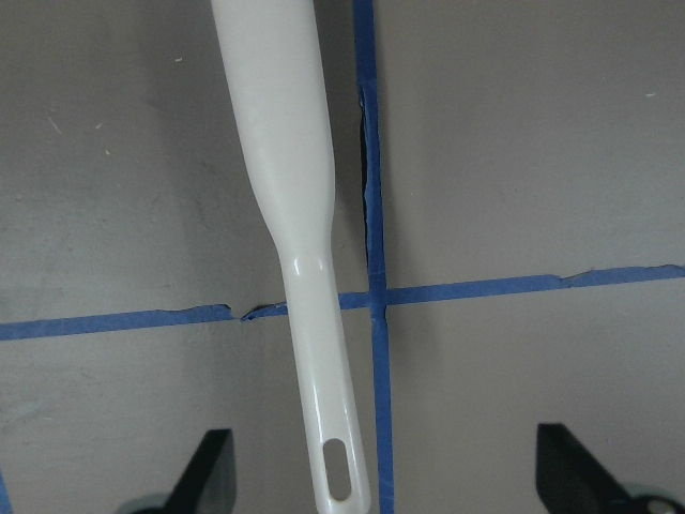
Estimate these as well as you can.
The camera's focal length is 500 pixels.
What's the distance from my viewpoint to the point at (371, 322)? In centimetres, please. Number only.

28.8

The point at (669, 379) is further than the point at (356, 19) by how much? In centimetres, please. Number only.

7.7

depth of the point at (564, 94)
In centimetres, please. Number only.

26.0

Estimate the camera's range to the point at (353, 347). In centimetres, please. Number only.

29.2

